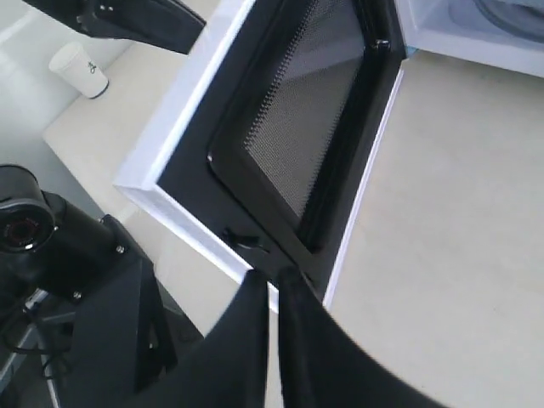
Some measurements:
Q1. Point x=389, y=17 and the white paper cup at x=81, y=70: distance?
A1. About 0.606 m

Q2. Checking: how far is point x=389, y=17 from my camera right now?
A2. About 0.457 m

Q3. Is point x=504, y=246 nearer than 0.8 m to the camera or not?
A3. Yes

